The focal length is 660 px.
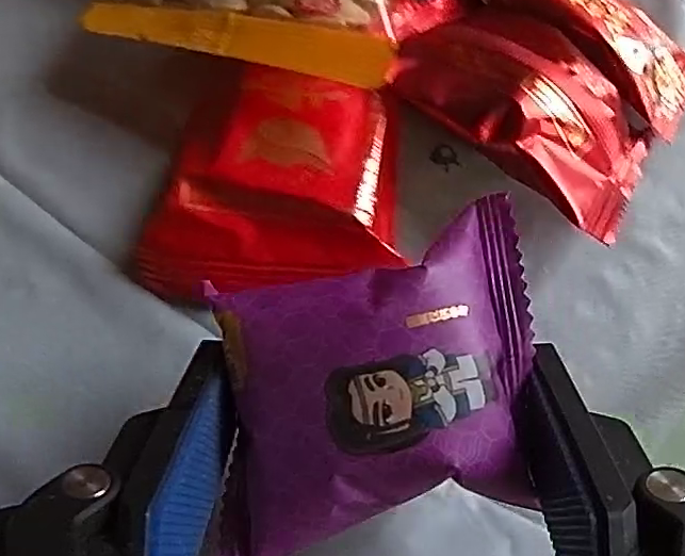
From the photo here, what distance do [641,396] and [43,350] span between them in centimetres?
14.7

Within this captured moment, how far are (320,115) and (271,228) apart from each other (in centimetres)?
2.9

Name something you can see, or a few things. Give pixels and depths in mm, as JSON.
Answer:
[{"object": "purple packet", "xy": [379, 399], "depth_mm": 101}]

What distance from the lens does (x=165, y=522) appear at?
0.260 feet

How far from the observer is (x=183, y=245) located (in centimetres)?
14.5

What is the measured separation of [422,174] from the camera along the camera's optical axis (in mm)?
164

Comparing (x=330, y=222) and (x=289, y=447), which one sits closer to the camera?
(x=289, y=447)

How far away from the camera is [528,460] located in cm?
10.4

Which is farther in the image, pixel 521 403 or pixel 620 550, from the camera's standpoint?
pixel 521 403

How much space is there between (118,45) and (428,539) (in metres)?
0.151

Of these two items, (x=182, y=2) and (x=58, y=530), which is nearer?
(x=58, y=530)

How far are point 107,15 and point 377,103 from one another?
7.3 cm

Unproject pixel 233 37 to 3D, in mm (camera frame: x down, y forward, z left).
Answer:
(-54, 142, 25)

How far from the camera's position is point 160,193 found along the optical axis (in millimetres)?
158

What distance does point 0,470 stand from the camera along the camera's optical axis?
140mm

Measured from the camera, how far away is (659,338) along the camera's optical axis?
0.508ft

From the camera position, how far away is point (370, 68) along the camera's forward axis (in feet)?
0.449

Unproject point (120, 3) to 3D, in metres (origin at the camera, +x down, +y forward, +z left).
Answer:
(-0.068, 0.150, 0.058)
